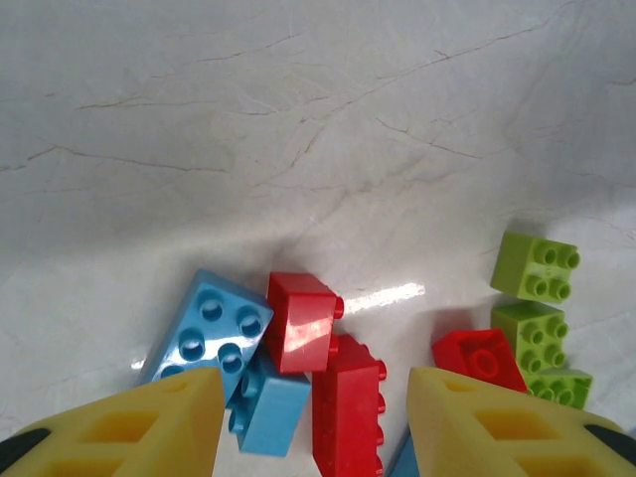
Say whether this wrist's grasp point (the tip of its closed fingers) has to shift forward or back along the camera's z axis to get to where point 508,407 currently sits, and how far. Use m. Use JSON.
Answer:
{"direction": "back", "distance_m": 0.023}

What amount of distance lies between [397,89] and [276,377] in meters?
0.132

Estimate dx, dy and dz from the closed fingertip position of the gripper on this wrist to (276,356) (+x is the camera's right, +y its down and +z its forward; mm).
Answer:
(-14, 9, 56)

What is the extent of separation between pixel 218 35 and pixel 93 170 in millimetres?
69

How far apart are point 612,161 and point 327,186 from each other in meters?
0.176

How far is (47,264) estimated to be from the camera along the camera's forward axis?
0.143 meters

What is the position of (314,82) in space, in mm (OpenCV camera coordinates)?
(1, -65, 162)

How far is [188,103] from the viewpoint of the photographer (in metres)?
0.148

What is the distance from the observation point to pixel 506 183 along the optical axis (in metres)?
0.202

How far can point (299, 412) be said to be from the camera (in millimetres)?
151

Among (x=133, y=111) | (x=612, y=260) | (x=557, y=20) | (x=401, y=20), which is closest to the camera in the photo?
(x=133, y=111)

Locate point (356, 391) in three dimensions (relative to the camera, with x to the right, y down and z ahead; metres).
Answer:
(0.018, 0.061, 0.157)

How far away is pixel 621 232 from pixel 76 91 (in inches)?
11.55

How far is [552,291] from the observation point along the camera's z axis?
0.196 meters

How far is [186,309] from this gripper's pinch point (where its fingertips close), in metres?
0.070

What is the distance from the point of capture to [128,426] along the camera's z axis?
2.78 inches

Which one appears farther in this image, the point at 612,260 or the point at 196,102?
the point at 612,260

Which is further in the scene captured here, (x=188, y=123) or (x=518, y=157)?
(x=518, y=157)

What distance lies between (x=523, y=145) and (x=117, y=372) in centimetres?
21.9

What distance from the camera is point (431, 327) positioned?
203 mm

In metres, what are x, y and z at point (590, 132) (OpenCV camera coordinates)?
(0.154, -0.059, 0.214)

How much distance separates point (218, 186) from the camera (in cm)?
15.7

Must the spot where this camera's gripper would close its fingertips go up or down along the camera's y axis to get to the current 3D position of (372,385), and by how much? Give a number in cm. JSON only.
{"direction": "down", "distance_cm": 2.4}

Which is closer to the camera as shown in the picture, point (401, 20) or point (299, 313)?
point (299, 313)

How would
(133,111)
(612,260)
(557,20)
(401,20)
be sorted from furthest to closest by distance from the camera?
1. (612,260)
2. (557,20)
3. (401,20)
4. (133,111)

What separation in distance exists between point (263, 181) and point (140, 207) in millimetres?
49

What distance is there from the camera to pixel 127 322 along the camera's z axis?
155 millimetres
